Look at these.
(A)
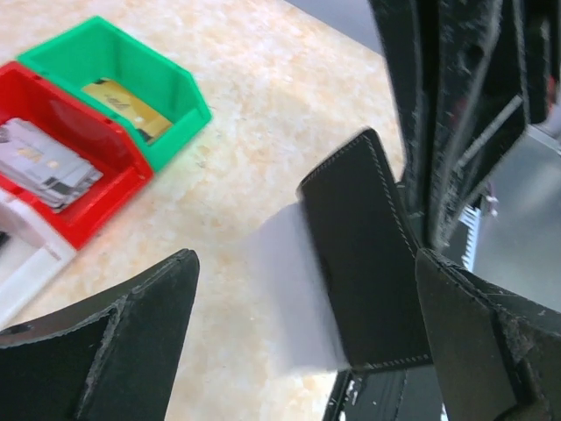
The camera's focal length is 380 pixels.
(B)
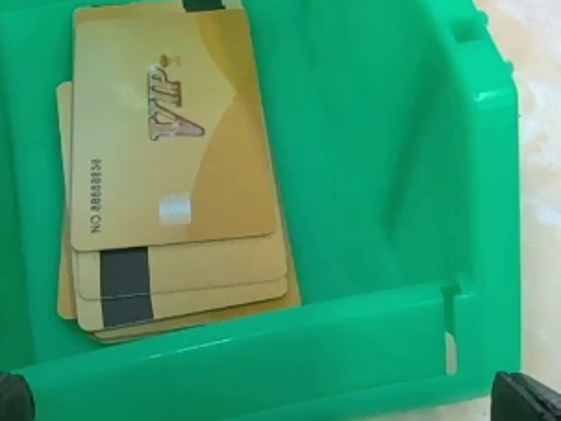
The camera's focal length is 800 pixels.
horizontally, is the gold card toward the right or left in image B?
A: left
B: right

A

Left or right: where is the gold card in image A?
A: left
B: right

A

